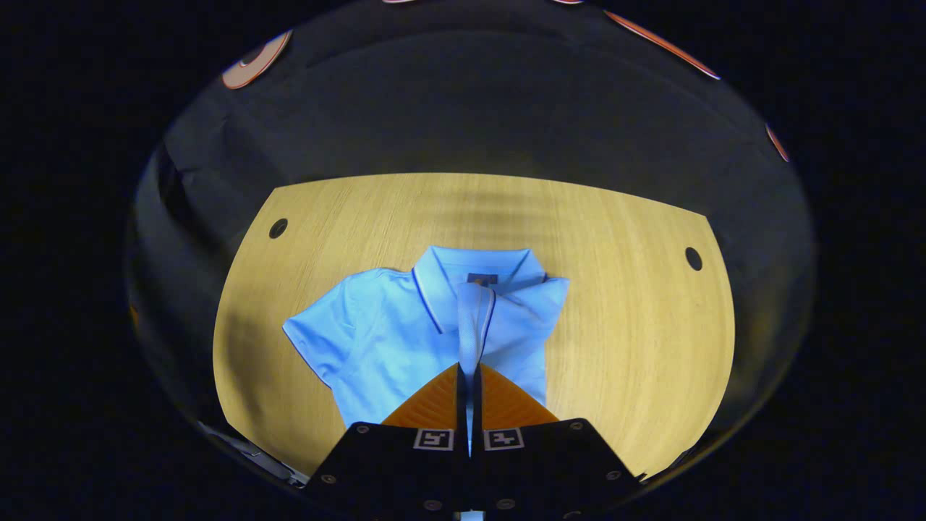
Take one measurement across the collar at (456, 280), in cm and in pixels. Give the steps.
Real size ≈ 14.0 cm
Endpoints: (421, 299), (512, 250)
Size in the image = √((512 - 421)² + (299 - 250)²) = 103 px
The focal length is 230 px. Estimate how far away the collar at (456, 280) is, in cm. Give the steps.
Depth = focal length · real size / size in the image = 230 · 14.0 / 103 = 31.3 cm
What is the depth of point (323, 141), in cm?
28.5
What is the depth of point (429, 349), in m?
0.252
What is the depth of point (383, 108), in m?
0.229
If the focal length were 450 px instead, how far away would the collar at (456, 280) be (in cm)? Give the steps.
Depth = focal length · real size / size in the image = 450 · 14.0 / 103 = 61.2 cm
